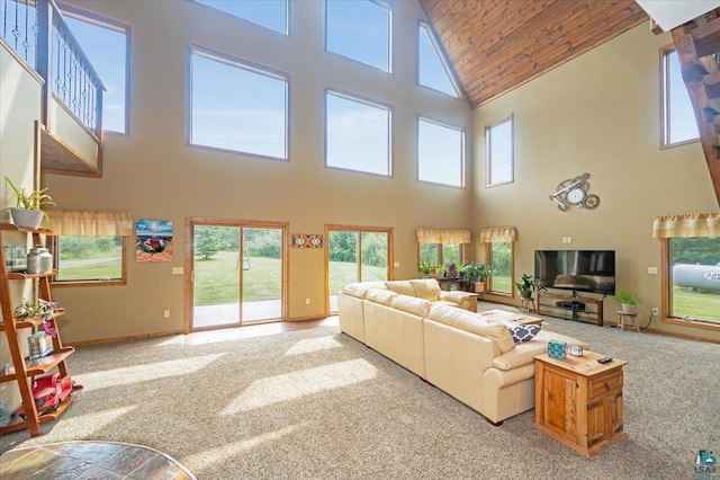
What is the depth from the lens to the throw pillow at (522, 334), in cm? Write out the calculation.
Edges: (511, 336), (541, 327)
Real size across the line of sight ≈ 29.0 cm
Size in pixels = √((541 - 511)² + (336 - 327)²) = 31 px
Focal length ≈ 310 px
Depth = focal length · real size / size in pixels = 310 · 29.0 / 31 = 290.0 cm
